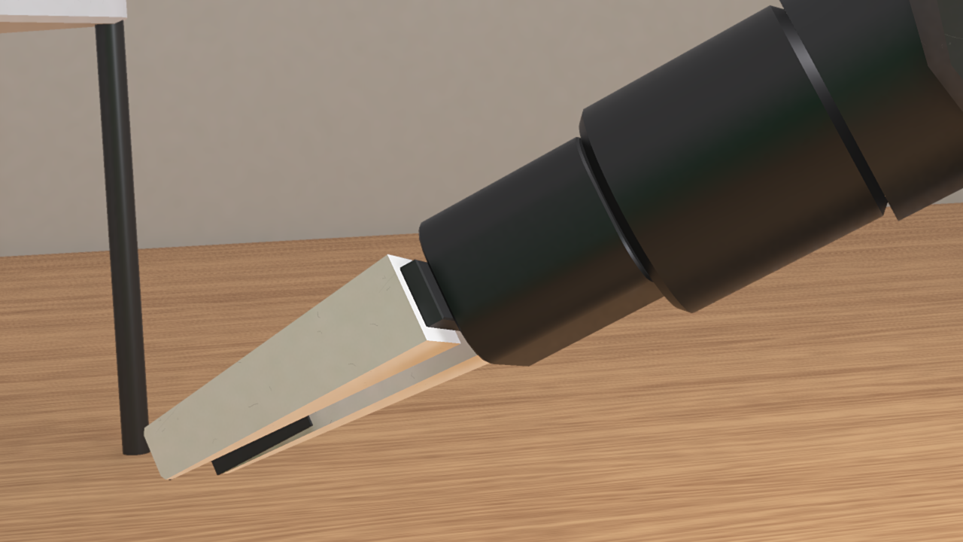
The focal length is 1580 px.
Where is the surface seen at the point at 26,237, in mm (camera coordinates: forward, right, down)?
(3649, -1050, -77)

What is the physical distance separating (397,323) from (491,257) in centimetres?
3.3

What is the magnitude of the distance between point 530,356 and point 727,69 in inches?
4.27

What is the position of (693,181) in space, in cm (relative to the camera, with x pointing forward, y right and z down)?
(43.9, 5.9, -2.5)

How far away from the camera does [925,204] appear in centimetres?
45.1

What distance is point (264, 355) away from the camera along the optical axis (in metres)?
0.474

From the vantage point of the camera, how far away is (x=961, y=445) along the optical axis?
1508mm

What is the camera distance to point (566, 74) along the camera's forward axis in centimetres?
387.4

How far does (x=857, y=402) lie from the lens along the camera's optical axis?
67.64 inches

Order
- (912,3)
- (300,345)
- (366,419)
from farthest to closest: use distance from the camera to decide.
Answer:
(366,419) → (300,345) → (912,3)

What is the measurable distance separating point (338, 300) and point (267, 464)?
3.617ft

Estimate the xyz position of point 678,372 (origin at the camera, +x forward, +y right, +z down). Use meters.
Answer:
(1.929, 0.240, 0.124)

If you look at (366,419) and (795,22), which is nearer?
(795,22)

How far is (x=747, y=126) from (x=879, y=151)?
0.118 ft

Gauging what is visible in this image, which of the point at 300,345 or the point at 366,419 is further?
the point at 366,419

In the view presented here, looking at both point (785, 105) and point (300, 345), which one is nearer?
point (785, 105)

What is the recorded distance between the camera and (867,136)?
42.7cm

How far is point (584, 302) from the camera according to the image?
1.485 ft

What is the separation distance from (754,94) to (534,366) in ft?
5.181

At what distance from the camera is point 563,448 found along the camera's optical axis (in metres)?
1.555

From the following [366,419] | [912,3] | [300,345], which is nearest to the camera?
[912,3]

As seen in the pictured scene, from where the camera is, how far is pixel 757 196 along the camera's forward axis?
0.437 metres

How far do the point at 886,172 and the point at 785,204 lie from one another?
2.9 cm
